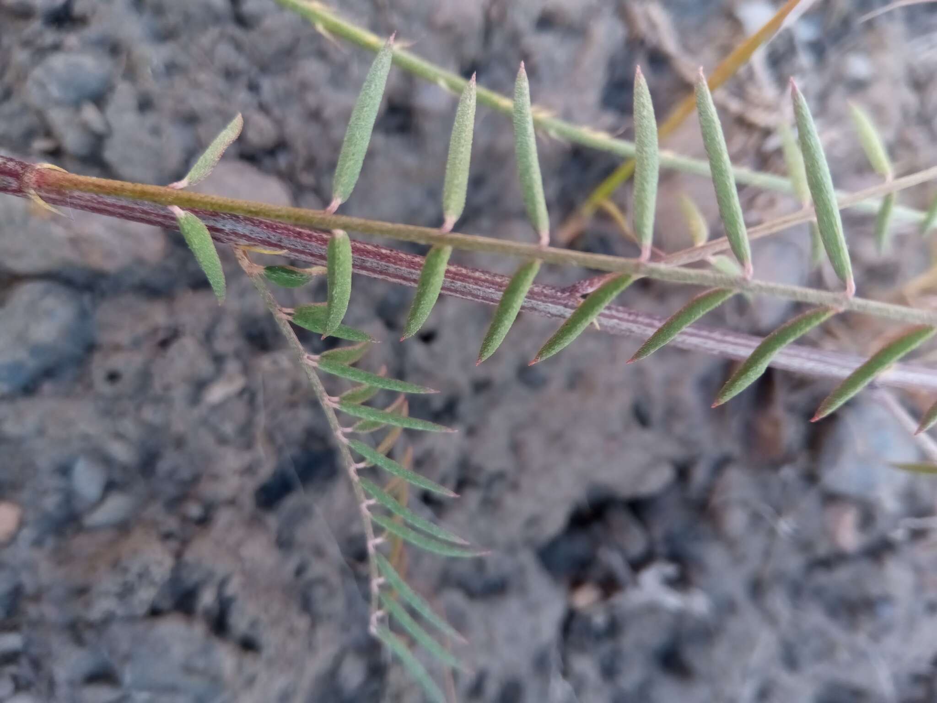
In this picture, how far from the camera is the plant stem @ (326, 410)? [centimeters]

Looks like 7.2 centimeters.

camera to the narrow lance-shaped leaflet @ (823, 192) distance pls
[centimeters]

6.1 centimeters or so.

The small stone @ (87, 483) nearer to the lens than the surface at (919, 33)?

yes

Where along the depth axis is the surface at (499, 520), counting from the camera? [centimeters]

I'd say 11.1 centimeters.

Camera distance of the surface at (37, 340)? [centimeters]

Estimated at 8.4 centimeters.

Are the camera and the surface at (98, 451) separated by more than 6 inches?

no

